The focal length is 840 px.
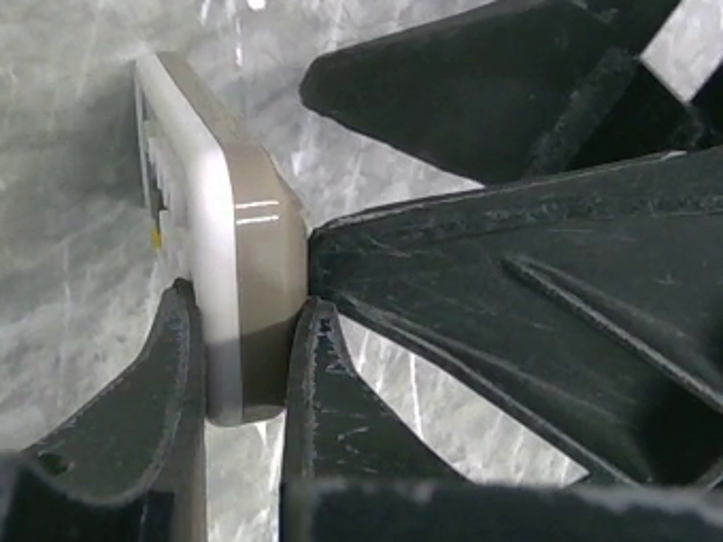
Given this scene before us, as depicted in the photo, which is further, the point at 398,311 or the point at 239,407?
the point at 398,311

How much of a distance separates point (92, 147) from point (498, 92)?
11.6cm

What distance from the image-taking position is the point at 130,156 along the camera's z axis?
0.244 metres

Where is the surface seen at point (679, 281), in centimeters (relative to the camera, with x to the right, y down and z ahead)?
(5.3, 0.2, 14.3)

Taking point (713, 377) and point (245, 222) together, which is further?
point (713, 377)

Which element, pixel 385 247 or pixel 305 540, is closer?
pixel 305 540

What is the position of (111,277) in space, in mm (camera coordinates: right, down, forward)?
(-75, 2, 247)

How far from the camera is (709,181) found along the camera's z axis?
0.130 metres

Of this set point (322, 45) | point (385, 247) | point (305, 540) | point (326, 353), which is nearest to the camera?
point (305, 540)

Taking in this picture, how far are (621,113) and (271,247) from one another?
13.3cm

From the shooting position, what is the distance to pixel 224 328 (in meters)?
0.130

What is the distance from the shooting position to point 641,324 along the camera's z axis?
0.147 metres

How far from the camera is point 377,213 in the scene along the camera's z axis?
0.466 ft

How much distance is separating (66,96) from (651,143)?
157 mm

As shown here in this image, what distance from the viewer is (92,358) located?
247mm

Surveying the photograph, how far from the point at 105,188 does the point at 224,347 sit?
142mm

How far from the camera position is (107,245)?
0.244 meters

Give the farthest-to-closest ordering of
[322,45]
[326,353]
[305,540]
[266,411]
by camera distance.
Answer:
[322,45]
[326,353]
[266,411]
[305,540]

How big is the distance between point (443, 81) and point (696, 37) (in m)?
0.338

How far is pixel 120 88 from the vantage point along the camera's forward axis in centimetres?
23.8

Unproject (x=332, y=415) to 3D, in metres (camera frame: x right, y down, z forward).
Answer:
(-0.003, 0.016, 0.093)

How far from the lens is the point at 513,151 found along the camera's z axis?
234 millimetres

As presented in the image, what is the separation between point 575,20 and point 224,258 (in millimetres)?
130
